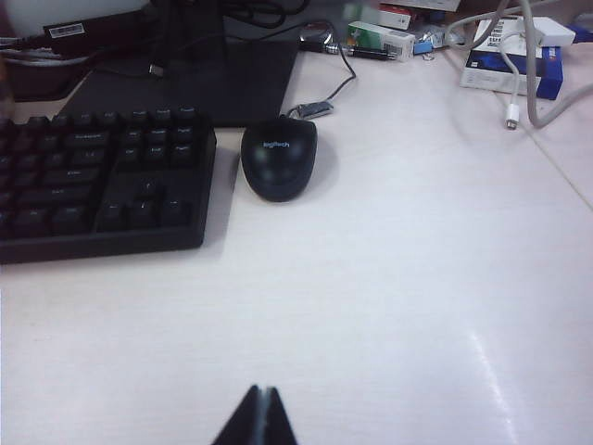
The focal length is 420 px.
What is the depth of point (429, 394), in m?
0.21
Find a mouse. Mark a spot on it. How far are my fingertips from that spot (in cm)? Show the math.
Where the fingertips would meet: at (263, 392), depth ≈ 9.5 cm
Mouse: at (279, 158), depth ≈ 31.3 cm
Ahead = object depth - fingertip depth = 31.3 - 9.5 = 21.8 cm
Right of the fingertips ≈ -0.9 cm
Down from the fingertips ≈ -8.7 cm
Distance = √(ahead² + right² + down²) = √(21.8² + (-0.9)² + (-8.7)²) = 23.5 cm
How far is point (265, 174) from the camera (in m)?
0.31
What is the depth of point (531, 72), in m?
0.37
